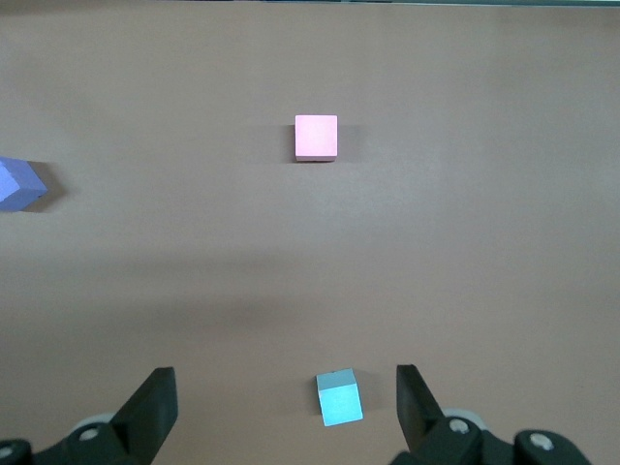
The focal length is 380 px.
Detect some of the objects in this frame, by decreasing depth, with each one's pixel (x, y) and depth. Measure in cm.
1. light blue cube: [339, 398]; 58.5 cm
2. pink cube: [316, 136]; 55.5 cm
3. blue cube: [20, 186]; 54.6 cm

